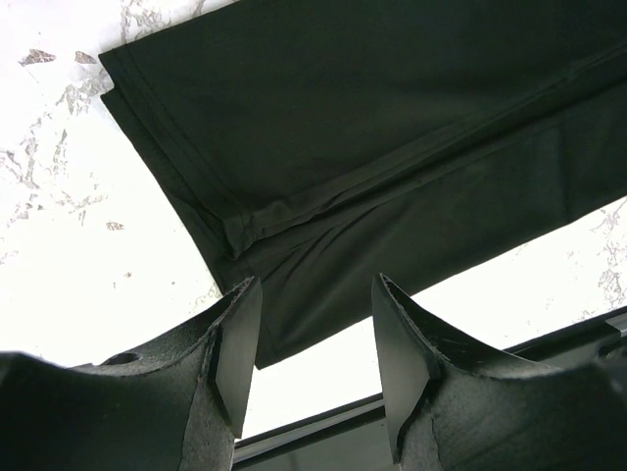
Does pixel <444, 150> sit beyond the 6.7 in mark from the camera? (Y/N) Y
is pixel <505, 176> closer than 5 in to the camera
(Y/N) N
Order pixel <76, 20> and pixel <570, 283> by distance to the camera: which is closest? pixel <76, 20>
I'd like to know which is nearer the camera: pixel <589, 244> or pixel <21, 276>. pixel <21, 276>
Let me know the depth of pixel <430, 295>. In inches, please. Number only. 12.7
